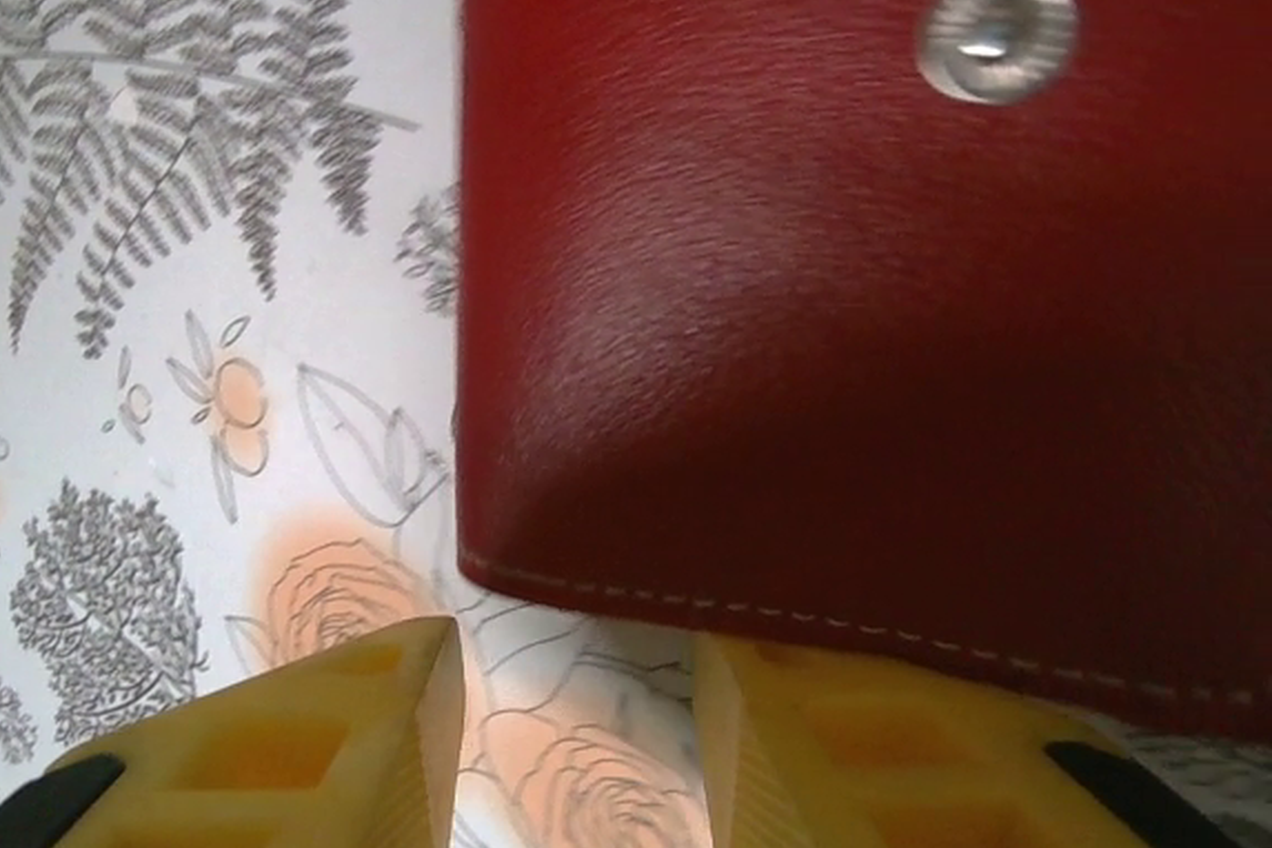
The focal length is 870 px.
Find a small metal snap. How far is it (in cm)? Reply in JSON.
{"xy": [997, 29], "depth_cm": 6.2}
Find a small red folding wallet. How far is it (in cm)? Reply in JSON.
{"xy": [869, 112], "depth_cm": 6.7}
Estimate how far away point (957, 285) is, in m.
0.066
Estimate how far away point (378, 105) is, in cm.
11.0
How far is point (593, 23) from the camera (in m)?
0.075
